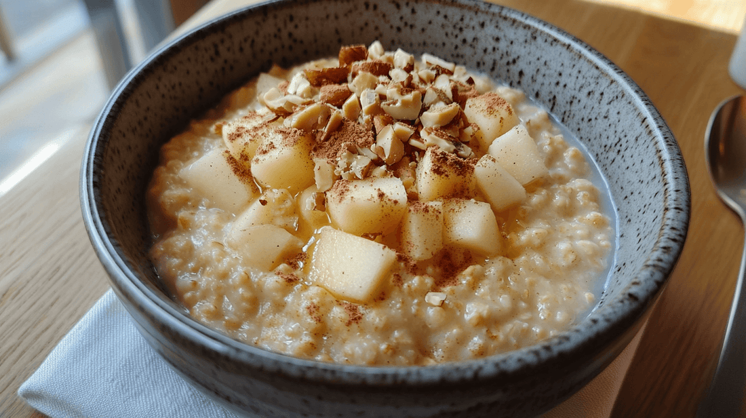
**Question:** Given 33 cm, is the oatmeal porridge nearer the camera than that?
**Answer:** yep

**Question:** Answer this for the image: the diced apple cube at (350, 265) closer to the camera than the spot at (724, 177)?
**Answer:** yep

**Question:** Need depth of the spot at (265, 242) from the camera.
**Answer:** 19.7 cm

**Question:** I want to know how far the spot at (724, 177) is from the diced apple cube at (350, 265).
**Answer:** 14.5 cm

**Question:** How far away from the viewer does the spot at (499, 264) sit?
**Answer:** 19.6 cm

**Question:** Give me the range from the camera to the spot at (721, 309).
**Answer:** 22.2 cm

**Question:** Could you work out the distance between the spot at (721, 309) and the oatmeal porridge at (379, 214)?
**Answer:** 10.6 cm

